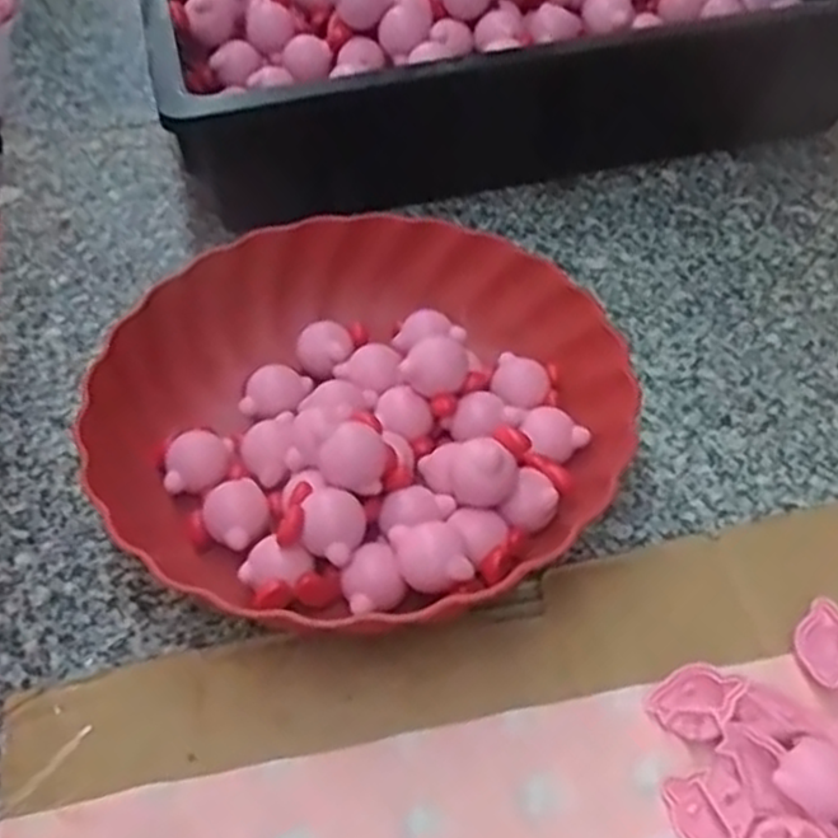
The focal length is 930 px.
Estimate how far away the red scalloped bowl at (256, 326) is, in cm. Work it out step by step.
Edge pixels: (74, 424), (639, 421)
Physical size ≈ 26.7 cm
Size in the image = √((639 - 74)² + (424 - 421)²) = 565 px
Distance from the camera = focal length × physical size / size in the image = 930 × 26.7 / 565 = 43.9 cm
